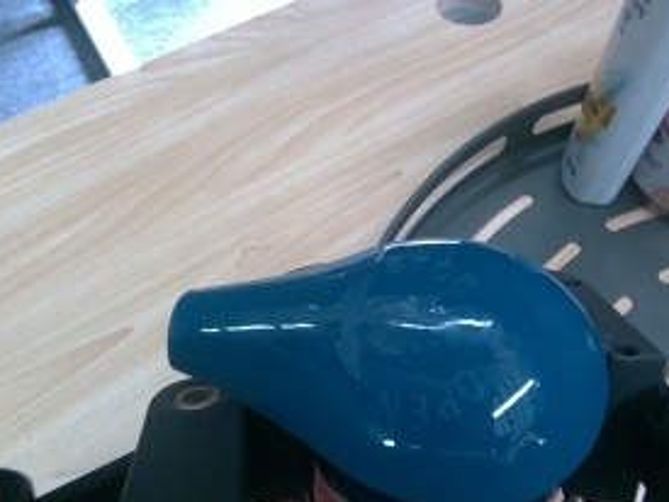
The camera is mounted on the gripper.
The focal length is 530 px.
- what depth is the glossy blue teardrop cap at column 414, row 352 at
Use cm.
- 7.0 centimetres
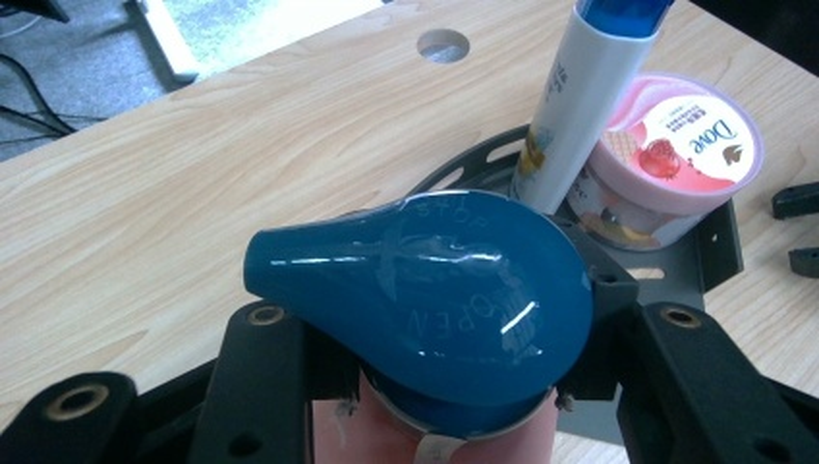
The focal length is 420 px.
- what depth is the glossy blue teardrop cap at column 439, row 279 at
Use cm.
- 7.0 centimetres
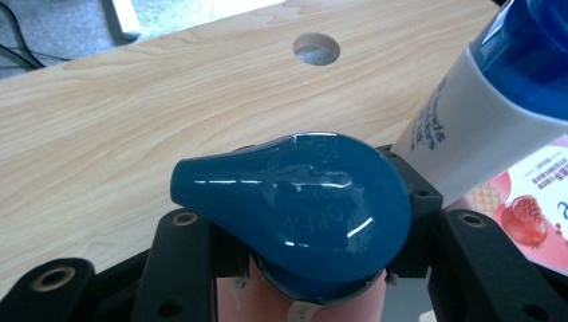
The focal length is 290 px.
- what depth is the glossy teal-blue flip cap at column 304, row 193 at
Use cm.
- 7.0 centimetres
